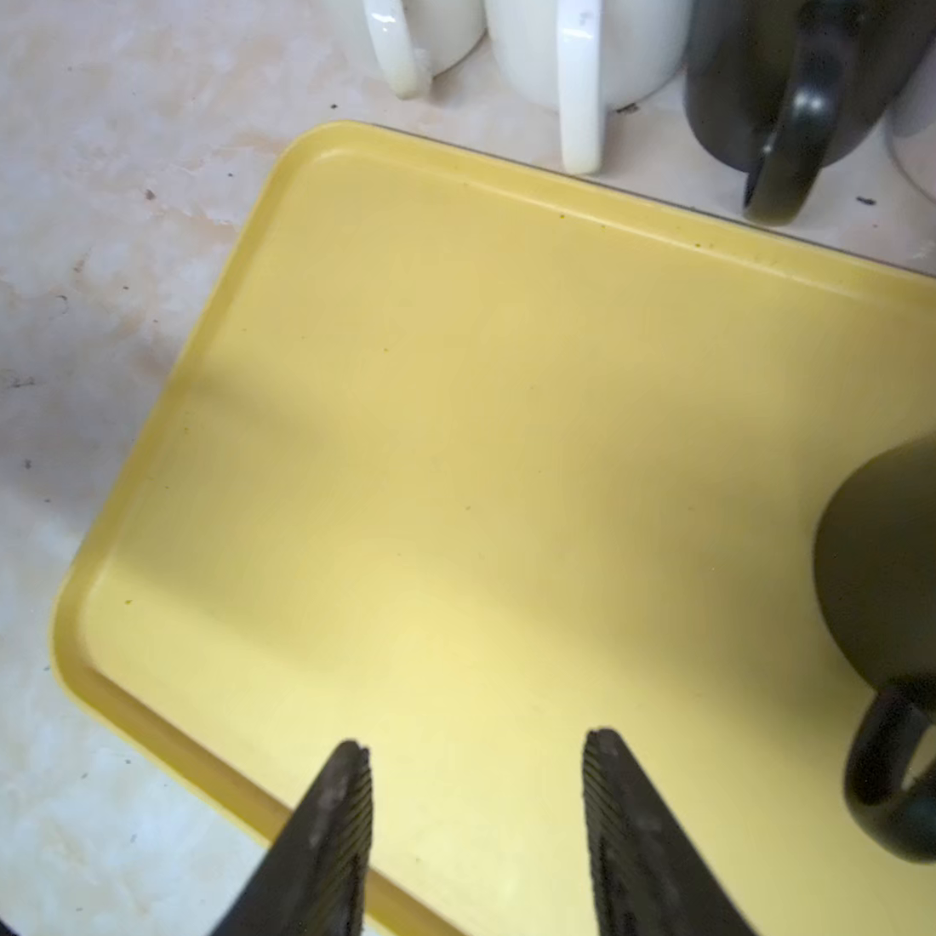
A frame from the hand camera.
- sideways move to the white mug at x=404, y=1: 2.5 centimeters left
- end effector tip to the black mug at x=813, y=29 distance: 20.0 centimeters
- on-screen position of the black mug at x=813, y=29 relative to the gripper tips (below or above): above
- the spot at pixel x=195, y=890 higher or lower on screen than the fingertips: lower
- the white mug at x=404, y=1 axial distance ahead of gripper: 22.6 centimeters
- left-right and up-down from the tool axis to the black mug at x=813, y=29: 10.0 centimeters right, 11.2 centimeters up
